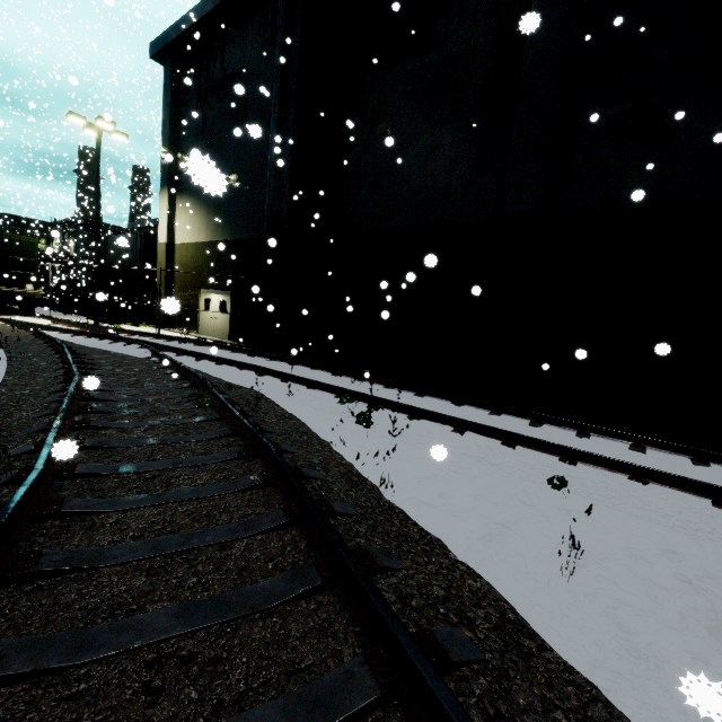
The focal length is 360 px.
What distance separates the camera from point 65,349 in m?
9.27

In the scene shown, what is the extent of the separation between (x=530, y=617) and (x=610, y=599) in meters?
0.78

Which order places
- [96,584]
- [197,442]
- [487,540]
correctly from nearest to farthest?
[96,584]
[487,540]
[197,442]

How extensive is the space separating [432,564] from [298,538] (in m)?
1.10

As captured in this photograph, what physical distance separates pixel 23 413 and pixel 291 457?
13.4ft

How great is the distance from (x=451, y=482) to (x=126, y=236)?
1340 inches

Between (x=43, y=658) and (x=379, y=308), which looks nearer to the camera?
(x=43, y=658)

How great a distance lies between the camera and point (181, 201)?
20609 millimetres

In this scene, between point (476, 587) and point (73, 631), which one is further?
point (476, 587)

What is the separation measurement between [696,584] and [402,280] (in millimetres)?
10248

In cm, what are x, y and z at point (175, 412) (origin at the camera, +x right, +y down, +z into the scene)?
(-303, 84, 589)

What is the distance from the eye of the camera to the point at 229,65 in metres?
17.4

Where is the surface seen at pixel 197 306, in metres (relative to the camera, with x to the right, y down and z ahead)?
(-9.00, -3.02, 19.94)

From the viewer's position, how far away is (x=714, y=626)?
2609mm

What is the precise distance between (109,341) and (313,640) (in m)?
13.4

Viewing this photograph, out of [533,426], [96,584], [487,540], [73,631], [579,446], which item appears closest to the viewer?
[73,631]

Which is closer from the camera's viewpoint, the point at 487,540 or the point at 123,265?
the point at 487,540

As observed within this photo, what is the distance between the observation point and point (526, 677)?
6.59ft

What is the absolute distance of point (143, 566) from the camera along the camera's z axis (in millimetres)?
2492

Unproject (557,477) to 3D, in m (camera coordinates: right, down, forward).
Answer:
(2.54, 1.51, 4.66)

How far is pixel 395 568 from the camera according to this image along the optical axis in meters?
2.69

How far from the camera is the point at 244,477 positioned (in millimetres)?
3803

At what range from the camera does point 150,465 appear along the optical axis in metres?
3.95
